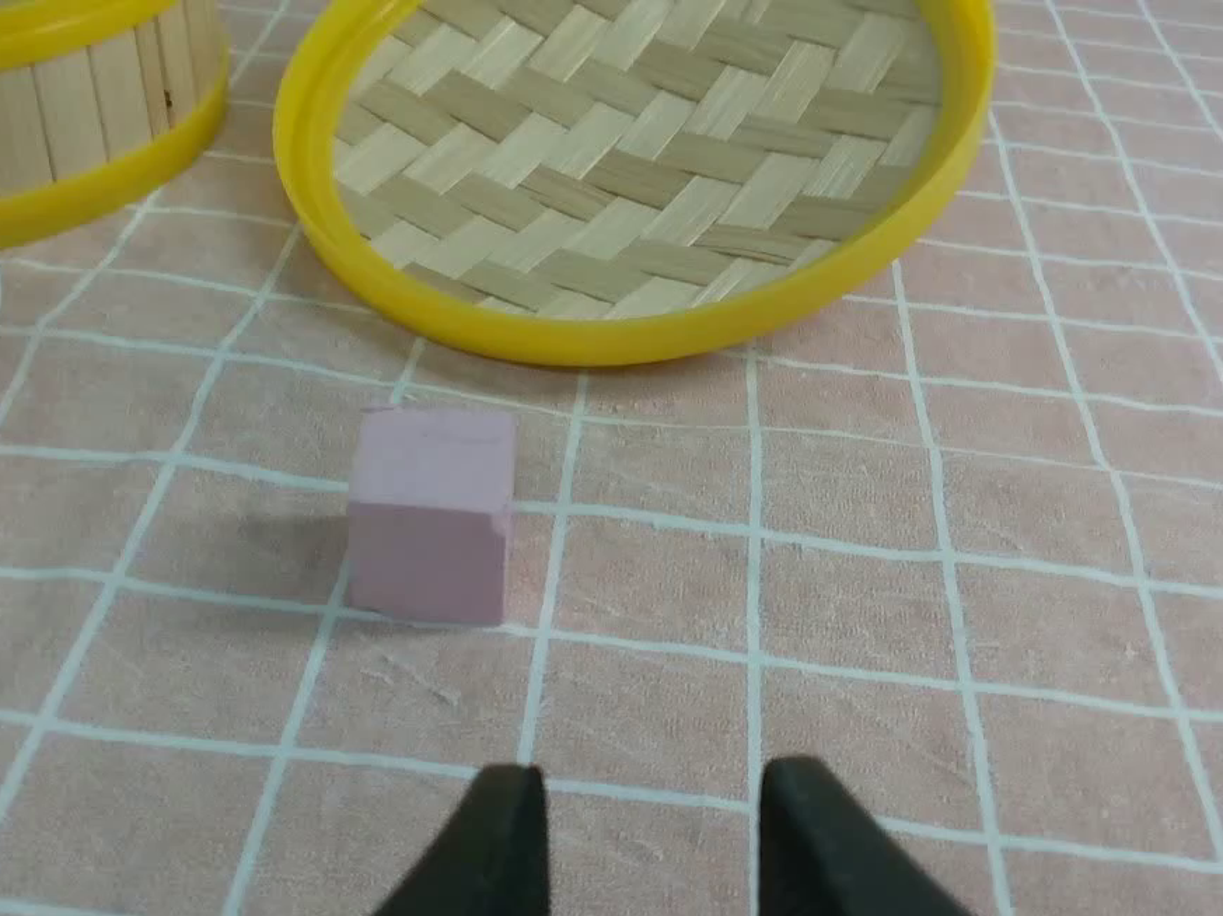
(1) Roughly how long would you say the cube at <430, 511> is?
A: 15.8 cm B: 4.8 cm C: 2.6 cm D: 8.7 cm
Solution: B
(2) What would you say the width of the cube at <430, 511> is?
A: 1.9 cm B: 1.1 cm C: 6.0 cm D: 3.4 cm
Solution: D
(3) Taking depth into account, what's the distance between the lid at <628, 170> and the cube at <430, 511>?
A: 37.9 cm B: 148.2 cm C: 19.2 cm D: 75.0 cm
Solution: C
(4) Which of the lid at <628, 170> and the cube at <430, 511> is at the greater distance from the camera?
A: the cube B: the lid
Solution: B
